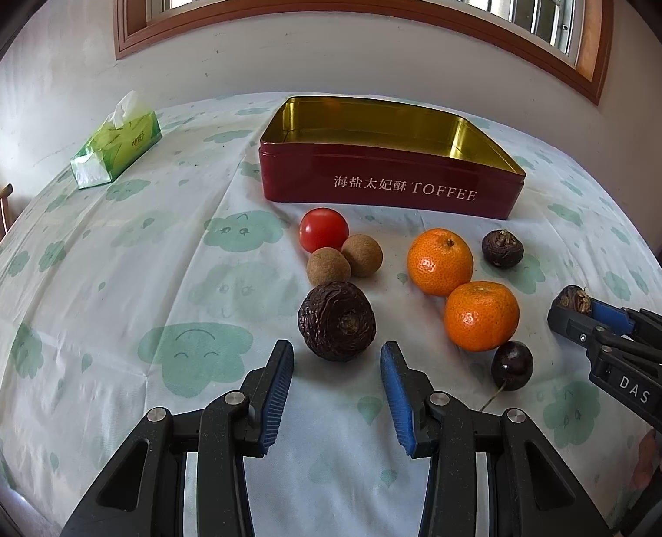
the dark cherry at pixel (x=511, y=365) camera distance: 10.4 centimeters.
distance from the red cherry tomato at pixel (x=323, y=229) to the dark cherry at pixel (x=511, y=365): 12.9 centimeters.
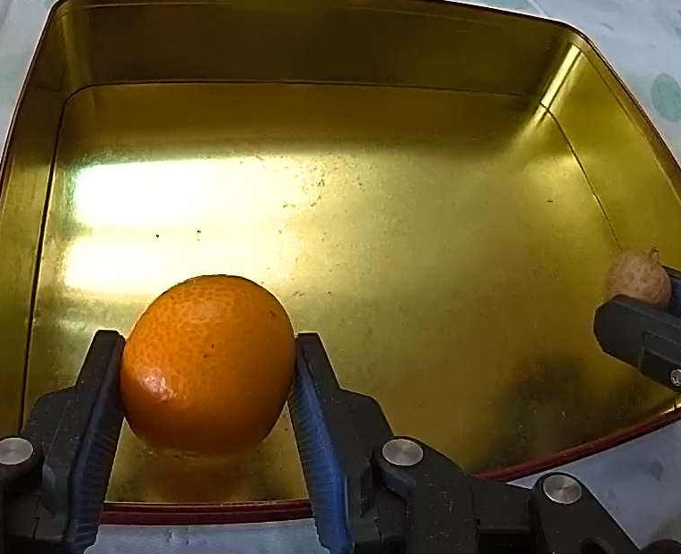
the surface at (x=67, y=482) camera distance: 6.8 centimeters.
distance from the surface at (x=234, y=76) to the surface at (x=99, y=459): 17.7 centimeters.
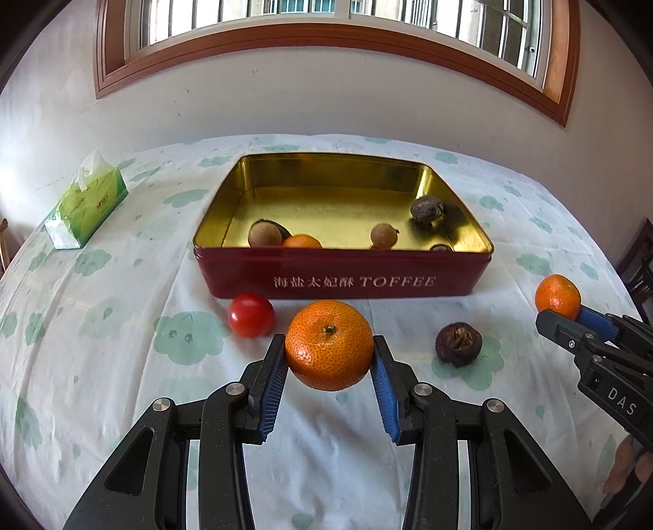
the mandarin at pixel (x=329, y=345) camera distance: 9.7 centimeters.
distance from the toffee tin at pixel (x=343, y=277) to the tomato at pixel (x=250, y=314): 6.8 centimeters.
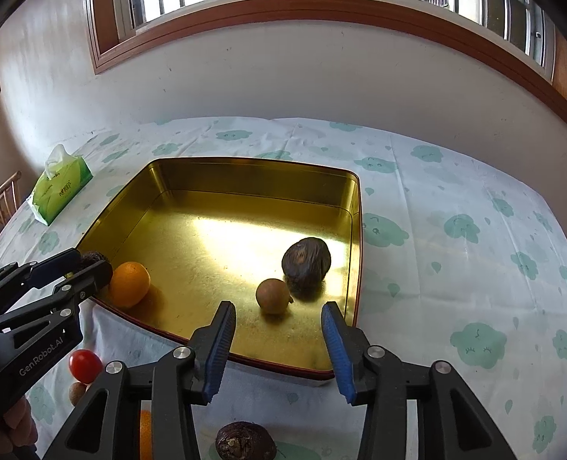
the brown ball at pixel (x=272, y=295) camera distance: 15.9 centimeters.
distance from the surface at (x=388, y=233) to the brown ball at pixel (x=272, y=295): 13.7 centimeters.
